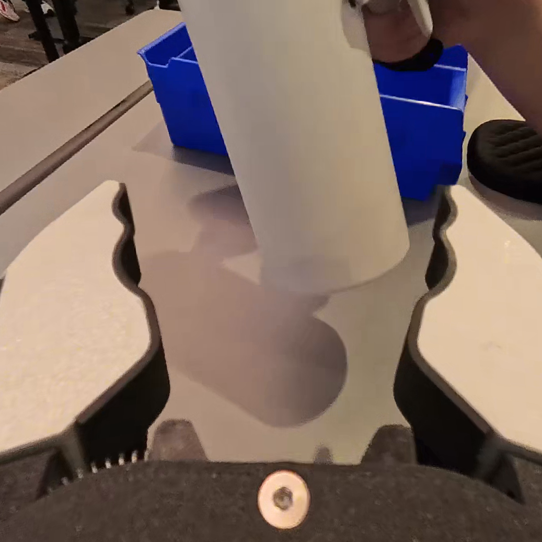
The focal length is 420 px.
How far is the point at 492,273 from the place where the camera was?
0.089 metres

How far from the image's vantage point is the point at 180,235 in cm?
35.0

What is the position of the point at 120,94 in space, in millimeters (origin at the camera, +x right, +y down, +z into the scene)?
(-189, -225, 509)

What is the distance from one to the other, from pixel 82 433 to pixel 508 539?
5.6 cm

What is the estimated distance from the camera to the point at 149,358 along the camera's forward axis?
74 millimetres

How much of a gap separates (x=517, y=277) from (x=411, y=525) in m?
0.058

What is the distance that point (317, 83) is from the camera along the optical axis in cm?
14.3

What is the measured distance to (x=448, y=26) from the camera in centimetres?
24.5

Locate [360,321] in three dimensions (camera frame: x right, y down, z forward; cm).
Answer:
(6.2, 3.2, 29.7)

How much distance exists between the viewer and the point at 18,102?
0.496 metres

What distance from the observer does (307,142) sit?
0.152m

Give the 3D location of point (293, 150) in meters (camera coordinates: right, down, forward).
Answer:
(0.009, -0.047, 0.154)

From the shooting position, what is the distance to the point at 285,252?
18.1 cm

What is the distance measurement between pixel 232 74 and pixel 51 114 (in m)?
0.424

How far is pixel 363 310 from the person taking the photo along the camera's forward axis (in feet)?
0.990
